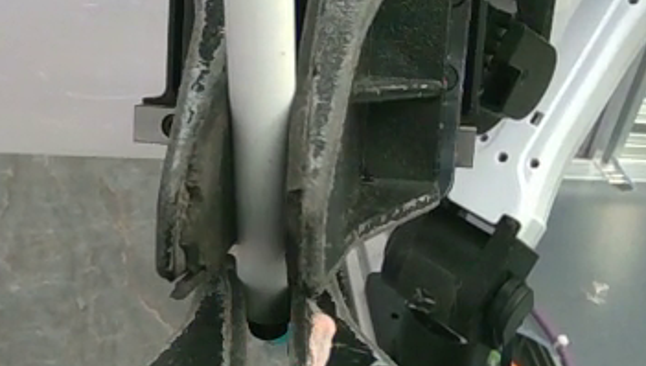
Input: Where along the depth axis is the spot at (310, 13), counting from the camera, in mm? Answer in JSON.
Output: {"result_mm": 121}
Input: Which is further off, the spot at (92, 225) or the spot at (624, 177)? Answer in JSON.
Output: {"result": "spot at (624, 177)"}
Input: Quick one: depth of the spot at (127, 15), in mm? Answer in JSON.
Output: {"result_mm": 692}
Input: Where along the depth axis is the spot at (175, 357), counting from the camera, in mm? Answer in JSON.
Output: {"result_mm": 95}
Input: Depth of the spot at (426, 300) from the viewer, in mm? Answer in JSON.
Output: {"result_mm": 474}
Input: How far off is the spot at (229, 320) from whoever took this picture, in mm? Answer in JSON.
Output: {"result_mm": 108}
